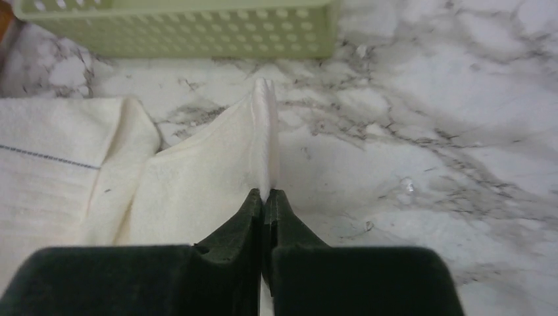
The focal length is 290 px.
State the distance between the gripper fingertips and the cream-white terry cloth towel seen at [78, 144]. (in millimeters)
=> 235 mm
